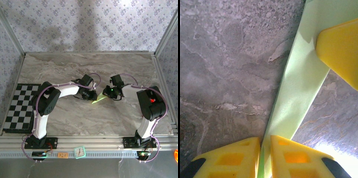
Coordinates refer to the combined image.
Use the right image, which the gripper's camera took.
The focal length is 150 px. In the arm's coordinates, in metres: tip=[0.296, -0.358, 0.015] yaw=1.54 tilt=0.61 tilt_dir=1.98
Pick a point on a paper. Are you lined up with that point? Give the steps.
Paper: pixel (303, 81)
Spot straight below the gripper: (262, 143)
Offset right in the picture ~ 0.030 m
Offset up in the picture ~ 0.039 m
Picture right, in the arm's axes = (cos(yaw), sin(yaw)) = (cos(1.54), sin(1.54)) = (0.031, 1.000)
Picture up, in the arm's axes = (-sin(yaw), cos(yaw)) = (-1.000, 0.031)
Move = offset right * picture right + offset up * picture up = 0.030 * (0.031, 1.000) + 0.039 * (-1.000, 0.031) = (-0.038, 0.031) m
Goal = tip + move = (0.296, -0.358) + (-0.038, 0.031) = (0.258, -0.327) m
Length of the move = sqrt((-0.038)**2 + 0.031**2) = 0.049 m
Lined up (within 0.02 m)? 0.049 >= 0.02, so no
